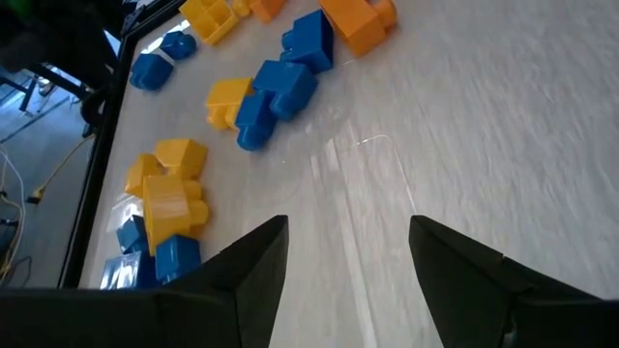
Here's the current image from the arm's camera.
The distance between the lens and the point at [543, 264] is 20 cm.
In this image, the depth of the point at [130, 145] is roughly 50 cm.
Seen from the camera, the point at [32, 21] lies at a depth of 31 cm.
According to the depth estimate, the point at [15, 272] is 226 cm from the camera.
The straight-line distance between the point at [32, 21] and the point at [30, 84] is 440 cm.
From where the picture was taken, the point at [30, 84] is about 350 cm away.
